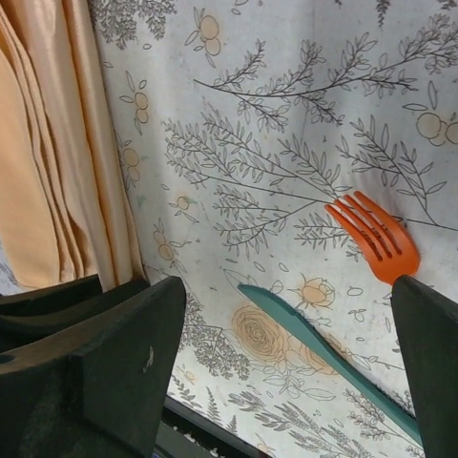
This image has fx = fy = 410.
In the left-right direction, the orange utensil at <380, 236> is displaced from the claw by 39 millimeters to the right.
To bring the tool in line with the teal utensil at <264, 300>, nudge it left.
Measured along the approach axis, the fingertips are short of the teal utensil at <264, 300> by 37 millimeters.
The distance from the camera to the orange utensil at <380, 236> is 176 millimeters.
